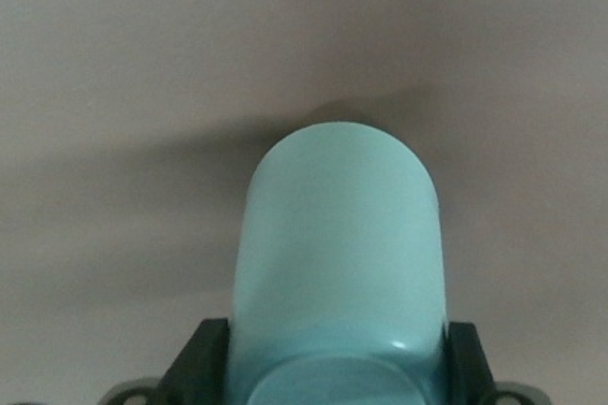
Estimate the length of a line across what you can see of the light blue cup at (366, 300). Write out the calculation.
True span: about 5.7 cm
Opposite edges: (234, 300), (444, 300)
Span in pixels = 444 - 234 = 210 px
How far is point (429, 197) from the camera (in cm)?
19.4
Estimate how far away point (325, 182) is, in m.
0.173
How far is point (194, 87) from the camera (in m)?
0.217
